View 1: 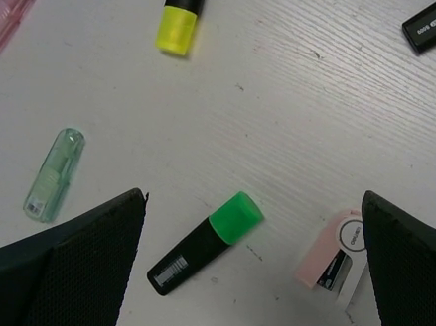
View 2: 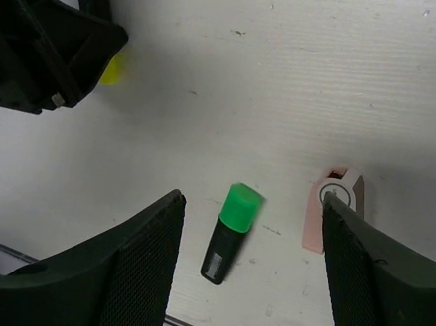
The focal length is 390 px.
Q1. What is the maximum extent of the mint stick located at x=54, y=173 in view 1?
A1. roughly 86 mm

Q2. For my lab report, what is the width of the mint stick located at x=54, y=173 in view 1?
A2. roughly 26 mm

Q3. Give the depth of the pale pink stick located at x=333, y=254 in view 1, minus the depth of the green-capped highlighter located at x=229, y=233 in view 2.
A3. -58 mm

